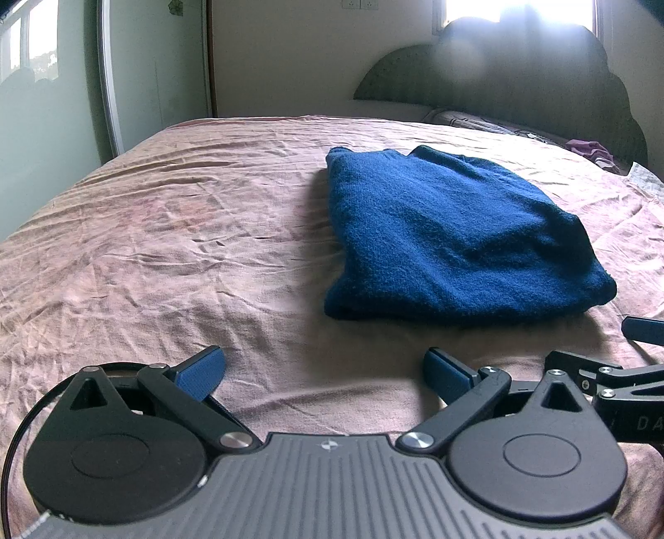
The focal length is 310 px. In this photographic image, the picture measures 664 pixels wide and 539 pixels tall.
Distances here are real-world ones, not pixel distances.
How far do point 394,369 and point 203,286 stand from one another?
0.400ft

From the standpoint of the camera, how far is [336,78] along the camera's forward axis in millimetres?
1267

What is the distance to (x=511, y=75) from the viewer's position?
1.096 meters

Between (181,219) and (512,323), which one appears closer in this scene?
(512,323)

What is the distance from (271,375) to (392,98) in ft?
4.975

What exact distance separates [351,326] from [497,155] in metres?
0.515

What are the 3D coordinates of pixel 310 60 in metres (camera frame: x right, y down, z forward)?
(-0.084, -1.048, 1.216)

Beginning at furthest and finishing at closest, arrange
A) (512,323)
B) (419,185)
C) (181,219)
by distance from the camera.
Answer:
(181,219) → (419,185) → (512,323)

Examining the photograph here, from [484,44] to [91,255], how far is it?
1.692 meters

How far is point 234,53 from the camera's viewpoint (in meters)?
1.195

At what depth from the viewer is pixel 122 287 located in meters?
0.176

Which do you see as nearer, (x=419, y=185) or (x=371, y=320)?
(x=371, y=320)

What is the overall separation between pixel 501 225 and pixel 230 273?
7.44 inches

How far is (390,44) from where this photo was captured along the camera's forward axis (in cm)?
113.4

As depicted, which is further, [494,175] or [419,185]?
[494,175]

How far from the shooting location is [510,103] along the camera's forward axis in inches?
46.90

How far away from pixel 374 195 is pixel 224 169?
0.244 metres

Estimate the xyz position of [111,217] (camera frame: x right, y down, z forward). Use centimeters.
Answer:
(-22.5, -6.2, 25.9)

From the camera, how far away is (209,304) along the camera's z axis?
16.7 centimetres

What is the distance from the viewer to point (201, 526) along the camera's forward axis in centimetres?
3.4

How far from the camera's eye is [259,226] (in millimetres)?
241

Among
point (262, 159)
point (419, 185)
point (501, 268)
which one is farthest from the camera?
point (262, 159)

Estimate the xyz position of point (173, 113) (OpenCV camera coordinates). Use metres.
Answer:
(-0.646, -0.689, 1.042)
